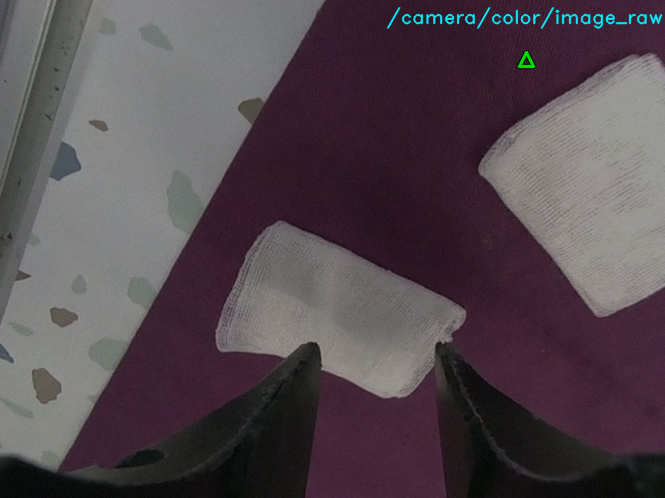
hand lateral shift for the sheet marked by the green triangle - 3.8 cm to the right.
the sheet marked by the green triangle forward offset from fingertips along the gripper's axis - 3.8 cm.
